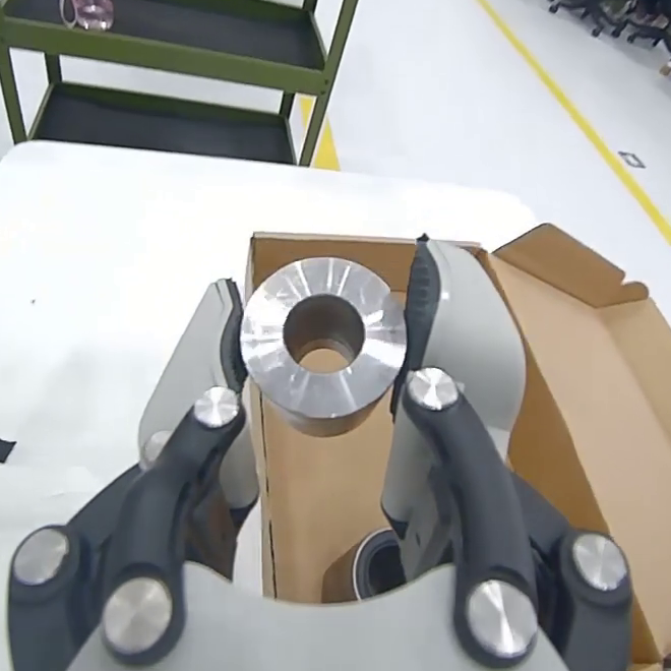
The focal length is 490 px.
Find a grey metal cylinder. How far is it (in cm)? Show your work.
Location: (273, 352)
Opposite edges: (263, 281), (382, 396)
Size in pixels = sqrt((382 - 263)**2 + (396 - 281)**2) = 165 px
Physical size ~ 3.8 cm
Depth = focal length * physical size / size in pixels = 490 * 3.8 / 165 = 11.3 cm
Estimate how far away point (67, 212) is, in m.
0.440
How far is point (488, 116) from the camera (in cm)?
202.9
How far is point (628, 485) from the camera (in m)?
0.343
